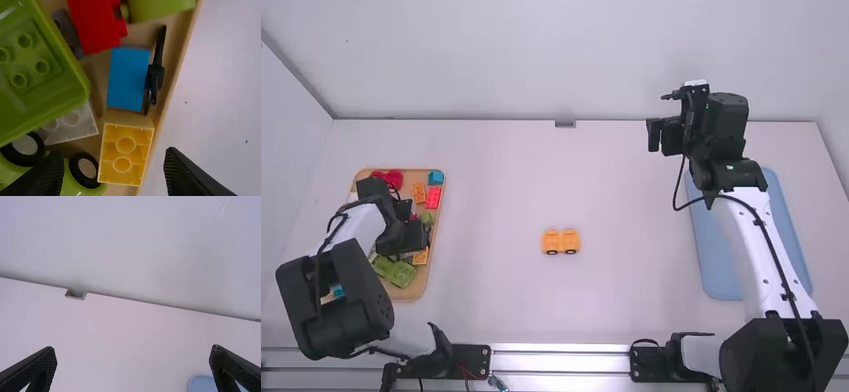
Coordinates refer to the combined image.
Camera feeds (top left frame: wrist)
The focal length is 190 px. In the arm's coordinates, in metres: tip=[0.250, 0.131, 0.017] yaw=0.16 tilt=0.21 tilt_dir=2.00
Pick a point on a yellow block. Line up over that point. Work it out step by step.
Yellow block: at (126, 156)
Going straight down, the gripper lands at: (116, 135)
Error right in the picture ≈ 0.006 m
Error up in the picture ≈ -0.016 m
Picture right, in the arm's axes = (cos(yaw), sin(yaw)) = (cos(0.16), sin(0.16)) = (0.987, 0.159)
Picture up, in the arm's axes = (-sin(yaw), cos(yaw)) = (-0.159, 0.987)
Move = error right · picture right + error up · picture up = 0.006 · (0.987, 0.159) + (-0.016) · (-0.159, 0.987) = (0.008, -0.015) m
Goal = tip + move = (0.250, 0.131) + (0.008, -0.015) = (0.258, 0.116) m
Length of the move = √(0.008² + (-0.015)²) = 0.017 m
Lined up before moving (within 0.02 m)? 0.017 < 0.02, so yes
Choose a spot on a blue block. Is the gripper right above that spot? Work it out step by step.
Blue block: at (129, 78)
Going straight down, the gripper lands at: (116, 135)
Error right in the picture ≈ 0.007 m
Error up in the picture ≈ 0.039 m
Picture right, in the arm's axes = (cos(yaw), sin(yaw)) = (cos(0.16), sin(0.16)) = (0.987, 0.159)
Picture up, in the arm's axes = (-sin(yaw), cos(yaw)) = (-0.159, 0.987)
Move = error right · picture right + error up · picture up = 0.007 · (0.987, 0.159) + 0.039 · (-0.159, 0.987) = (0.001, 0.040) m
Goal = tip + move = (0.250, 0.131) + (0.001, 0.040) = (0.251, 0.171) m
Length of the move = √(0.001² + 0.040²) = 0.040 m
Lined up (within 0.02 m)? 0.040 ≥ 0.02, so no
